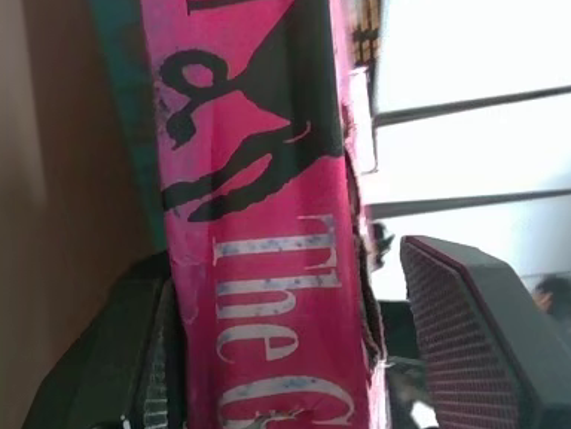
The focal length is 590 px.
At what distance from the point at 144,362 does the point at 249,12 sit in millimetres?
46

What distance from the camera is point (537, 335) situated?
6.9 centimetres

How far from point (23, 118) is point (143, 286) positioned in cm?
4.1

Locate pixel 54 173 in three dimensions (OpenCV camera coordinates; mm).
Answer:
(-44, -8, 108)

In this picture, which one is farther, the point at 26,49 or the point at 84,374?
the point at 26,49

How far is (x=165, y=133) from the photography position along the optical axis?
80 millimetres

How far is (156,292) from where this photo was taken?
8.1cm

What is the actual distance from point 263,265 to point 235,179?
0.040 feet

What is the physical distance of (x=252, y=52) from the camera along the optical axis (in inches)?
3.03

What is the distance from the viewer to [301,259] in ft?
0.258

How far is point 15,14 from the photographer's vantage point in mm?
103

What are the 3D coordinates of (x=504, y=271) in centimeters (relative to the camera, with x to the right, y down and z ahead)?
(2.9, 0.8, 8.0)

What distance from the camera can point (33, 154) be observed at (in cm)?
10.1

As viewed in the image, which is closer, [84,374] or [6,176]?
[84,374]

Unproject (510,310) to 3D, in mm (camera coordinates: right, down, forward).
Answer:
(27, 12, 73)

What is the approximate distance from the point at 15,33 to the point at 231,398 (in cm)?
7.4

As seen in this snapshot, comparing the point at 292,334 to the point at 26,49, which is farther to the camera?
the point at 26,49

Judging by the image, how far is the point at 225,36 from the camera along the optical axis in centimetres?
7.6

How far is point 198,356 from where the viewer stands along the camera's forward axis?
0.080m

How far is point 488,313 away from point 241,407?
0.114 feet
